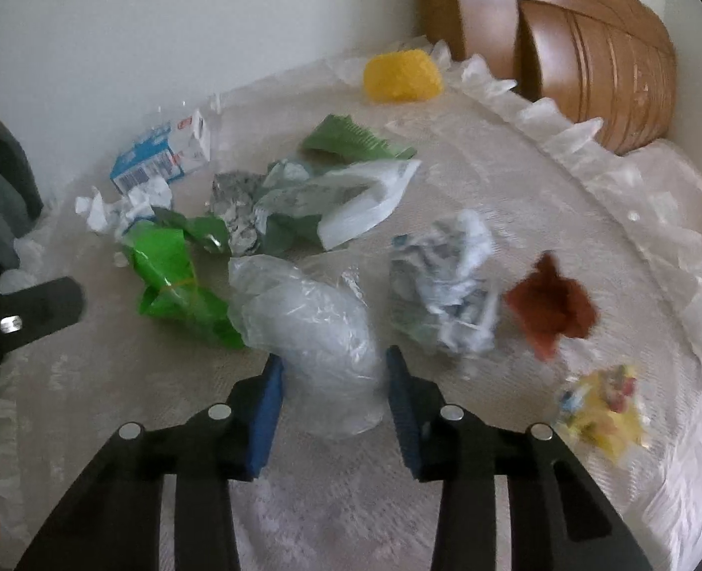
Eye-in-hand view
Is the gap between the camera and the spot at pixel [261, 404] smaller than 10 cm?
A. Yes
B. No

A.

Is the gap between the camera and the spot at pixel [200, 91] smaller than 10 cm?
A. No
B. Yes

A.

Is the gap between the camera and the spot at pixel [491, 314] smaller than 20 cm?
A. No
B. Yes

B.

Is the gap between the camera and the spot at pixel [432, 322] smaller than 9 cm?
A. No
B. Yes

A.

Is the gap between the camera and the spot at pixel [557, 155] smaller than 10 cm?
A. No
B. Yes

A.

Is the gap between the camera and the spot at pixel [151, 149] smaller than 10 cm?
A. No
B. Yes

A.

